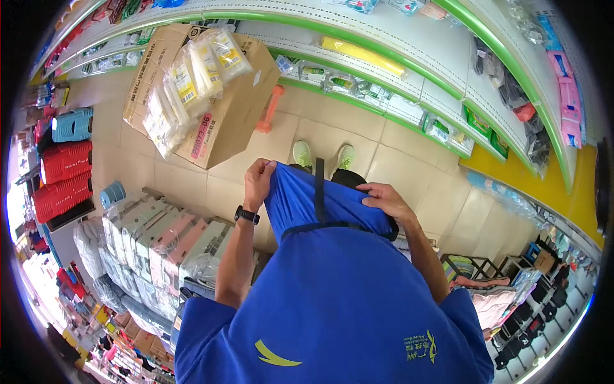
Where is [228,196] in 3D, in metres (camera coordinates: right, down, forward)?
(-0.652, 0.062, 1.456)

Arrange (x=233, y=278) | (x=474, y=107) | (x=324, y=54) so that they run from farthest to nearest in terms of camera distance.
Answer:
(x=324, y=54) → (x=474, y=107) → (x=233, y=278)

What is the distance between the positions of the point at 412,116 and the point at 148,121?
148.2cm

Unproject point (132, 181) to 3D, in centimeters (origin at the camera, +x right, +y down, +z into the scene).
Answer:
(-187.2, -7.9, 141.4)

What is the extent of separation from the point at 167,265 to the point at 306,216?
118.2 cm

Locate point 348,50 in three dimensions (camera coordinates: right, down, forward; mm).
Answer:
(169, -635, 728)

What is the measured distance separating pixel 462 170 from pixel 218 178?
7.713ft

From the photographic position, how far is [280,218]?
47.2 cm

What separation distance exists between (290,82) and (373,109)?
574mm

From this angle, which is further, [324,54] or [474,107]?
[324,54]

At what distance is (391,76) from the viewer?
74.4 centimetres

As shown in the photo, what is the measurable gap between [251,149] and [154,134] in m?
0.969

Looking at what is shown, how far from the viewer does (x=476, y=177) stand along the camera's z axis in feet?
4.408

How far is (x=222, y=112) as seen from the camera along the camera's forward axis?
49.1 centimetres

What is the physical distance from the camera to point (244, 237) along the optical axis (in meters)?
0.430

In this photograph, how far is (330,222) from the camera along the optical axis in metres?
0.425

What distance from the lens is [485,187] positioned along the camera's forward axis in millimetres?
1312

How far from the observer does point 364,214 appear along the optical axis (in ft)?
1.550

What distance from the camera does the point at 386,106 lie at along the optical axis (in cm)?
116.9

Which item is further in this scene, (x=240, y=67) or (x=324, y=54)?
(x=324, y=54)

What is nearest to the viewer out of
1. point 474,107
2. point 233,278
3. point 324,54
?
point 233,278

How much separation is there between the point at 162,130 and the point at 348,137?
122.5 cm

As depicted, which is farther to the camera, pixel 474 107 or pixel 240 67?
pixel 474 107
